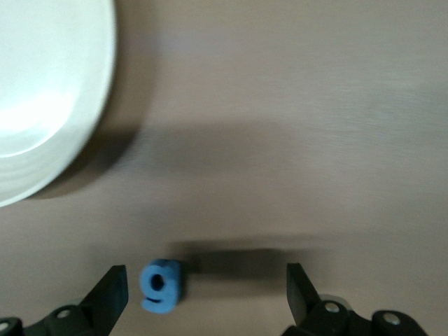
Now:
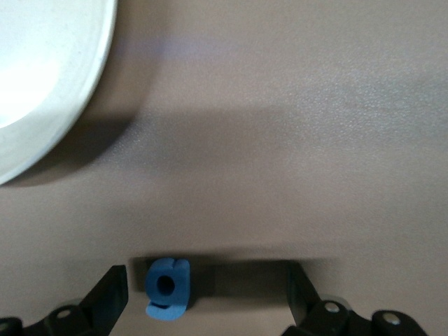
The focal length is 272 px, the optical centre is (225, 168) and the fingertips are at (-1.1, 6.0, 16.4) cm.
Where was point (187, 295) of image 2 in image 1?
[177, 291]
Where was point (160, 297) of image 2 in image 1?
[153, 293]
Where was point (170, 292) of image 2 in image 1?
[162, 289]
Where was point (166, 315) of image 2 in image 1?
[159, 308]
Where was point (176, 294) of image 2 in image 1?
[166, 290]
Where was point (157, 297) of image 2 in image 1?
[151, 293]
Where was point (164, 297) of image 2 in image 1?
[156, 293]
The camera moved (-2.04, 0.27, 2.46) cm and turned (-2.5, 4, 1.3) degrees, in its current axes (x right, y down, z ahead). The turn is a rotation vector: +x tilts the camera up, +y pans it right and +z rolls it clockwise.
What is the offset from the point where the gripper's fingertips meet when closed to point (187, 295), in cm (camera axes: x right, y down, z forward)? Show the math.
Match in image 1: (177, 291)
Lens distortion: small
Without the rotation = (177, 291) rotated by (2.5, -4, -1.3) degrees = (161, 280)
Parallax in x = 161 - 187 = -26 px
Pixels from centre = 161 - 225 = -64 px
Depth = (focal length * move right - pixels from centre * move ahead) / parallax = (272 * (-2.04) - (-64) * 2.46) / (-26) = (-554.88 - (-157.44)) / (-26) = -397.44 / (-26) = 15.3 cm
Right of the camera = (x - centre x) * depth / focal length = (187 - 225) * 15.3 / 272 = -2.1 cm
Down from the camera = (y - centre y) * depth / focal length = (295 - 168) * 15.3 / 272 = 7.1 cm
From the fingertips = (right, down, depth) - fingertips = (-2.1, 7.1, 15.3) - (-1.1, 6.0, 16.4) = (-1.0, 1.1, -1.1) cm
Between the fingers? maybe
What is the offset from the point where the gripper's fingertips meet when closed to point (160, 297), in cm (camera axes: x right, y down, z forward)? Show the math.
Match in image 1: (153, 293)
Lens distortion: small
Without the rotation = (153, 293) rotated by (2.5, -4, -1.3) degrees = (137, 283)
Parallax in x = 137 - 160 = -23 px
Pixels from centre = 137 - 225 = -88 px
Depth = (focal length * move right - pixels from centre * move ahead) / parallax = (272 * (-2.04) - (-88) * 2.46) / (-23) = (-554.88 - (-216.48)) / (-23) = -338.4 / (-23) = 14.7 cm
Right of the camera = (x - centre x) * depth / focal length = (160 - 225) * 14.7 / 272 = -3.5 cm
Down from the camera = (y - centre y) * depth / focal length = (297 - 168) * 14.7 / 272 = 7.0 cm
From the fingertips = (right, down, depth) - fingertips = (-3.5, 7.0, 14.7) - (-1.1, 6.0, 16.4) = (-2.4, 1.0, -1.7) cm
Between the fingers? maybe
